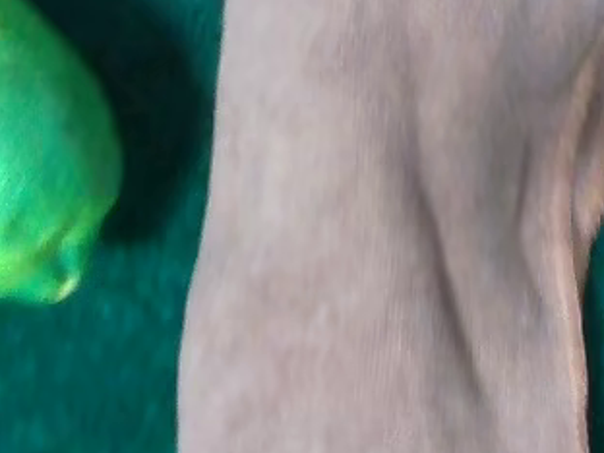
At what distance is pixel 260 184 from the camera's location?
240 millimetres

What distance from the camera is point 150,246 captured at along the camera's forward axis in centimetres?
28.0

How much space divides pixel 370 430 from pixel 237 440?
0.03m

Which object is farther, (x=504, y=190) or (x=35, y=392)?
(x=35, y=392)

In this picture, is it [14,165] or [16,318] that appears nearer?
[14,165]

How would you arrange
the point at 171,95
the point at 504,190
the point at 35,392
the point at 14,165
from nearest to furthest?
the point at 14,165 → the point at 504,190 → the point at 171,95 → the point at 35,392

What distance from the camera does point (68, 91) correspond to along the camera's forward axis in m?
0.23

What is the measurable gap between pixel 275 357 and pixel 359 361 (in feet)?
0.06

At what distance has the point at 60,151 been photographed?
0.23m

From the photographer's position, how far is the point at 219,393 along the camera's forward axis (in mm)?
255

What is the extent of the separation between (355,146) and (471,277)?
0.04m

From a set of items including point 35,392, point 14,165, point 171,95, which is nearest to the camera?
point 14,165

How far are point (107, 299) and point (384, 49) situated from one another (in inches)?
3.94

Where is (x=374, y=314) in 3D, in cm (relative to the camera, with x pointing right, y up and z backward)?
(1.5, -1.8, -24.0)

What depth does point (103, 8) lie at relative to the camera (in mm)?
266

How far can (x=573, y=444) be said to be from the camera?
0.866 ft

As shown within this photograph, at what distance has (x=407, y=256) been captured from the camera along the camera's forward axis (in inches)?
9.38

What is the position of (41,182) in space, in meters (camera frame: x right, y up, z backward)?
(-0.050, 0.008, -0.226)

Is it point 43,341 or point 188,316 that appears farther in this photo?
point 43,341

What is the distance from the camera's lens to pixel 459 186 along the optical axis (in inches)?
9.40

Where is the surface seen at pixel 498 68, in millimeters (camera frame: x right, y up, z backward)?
(39, 31, -233)

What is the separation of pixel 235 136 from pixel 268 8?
0.03 meters
